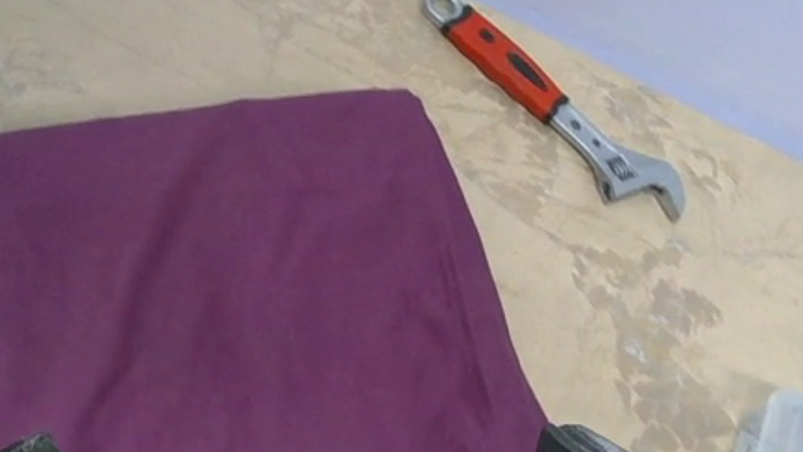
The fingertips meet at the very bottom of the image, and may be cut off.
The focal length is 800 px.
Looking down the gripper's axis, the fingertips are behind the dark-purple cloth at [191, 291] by 195 mm.
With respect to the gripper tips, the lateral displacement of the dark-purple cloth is 73 mm to the left.
